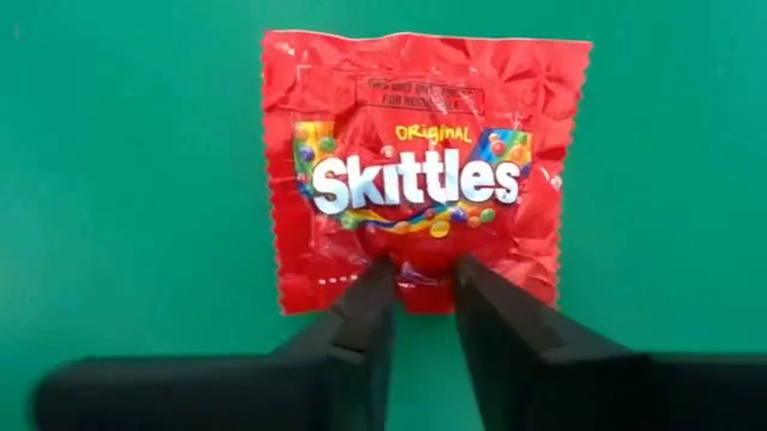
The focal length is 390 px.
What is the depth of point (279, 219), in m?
0.10
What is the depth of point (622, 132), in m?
0.10
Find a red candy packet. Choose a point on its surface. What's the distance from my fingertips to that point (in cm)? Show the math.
Where the fingertips would meet: at (419, 279), depth ~ 10.9 cm
Red candy packet: at (420, 120), depth ~ 9.2 cm
Forward = object depth - fingertip depth = 9.2 - 10.9 = -1.7 cm
Right of the fingertips ~ -0.2 cm
Down from the fingertips ~ -4.0 cm
Distance = sqrt(forward**2 + right**2 + down**2) = sqrt((-1.7)**2 + (-0.2)**2 + (-4.0)**2) = 4.4 cm
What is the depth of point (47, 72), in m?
0.10
